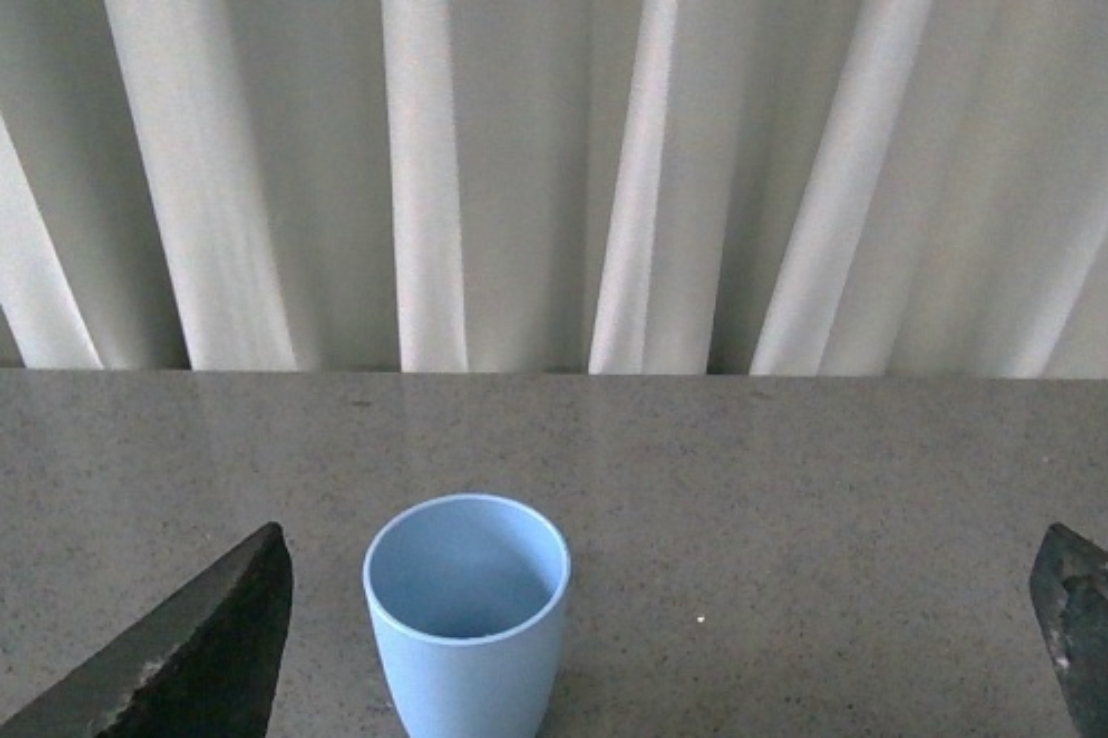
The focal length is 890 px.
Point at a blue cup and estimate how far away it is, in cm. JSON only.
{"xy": [469, 569], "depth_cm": 38.3}
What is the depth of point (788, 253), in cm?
58.9
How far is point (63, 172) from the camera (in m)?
0.549
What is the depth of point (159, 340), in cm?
64.9
